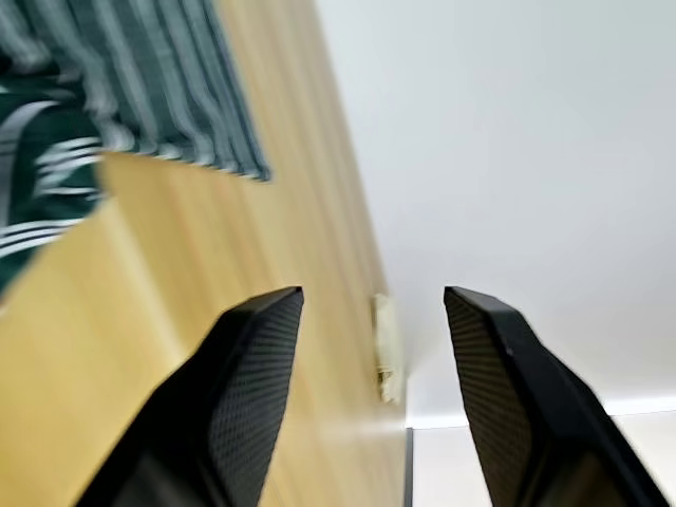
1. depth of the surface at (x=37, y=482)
12.5 centimeters.
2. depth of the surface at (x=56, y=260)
13.8 centimeters.
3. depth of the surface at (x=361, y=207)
69.9 centimeters.
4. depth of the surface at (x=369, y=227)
74.3 centimeters.
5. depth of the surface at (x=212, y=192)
24.4 centimeters.
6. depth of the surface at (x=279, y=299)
8.4 centimeters.
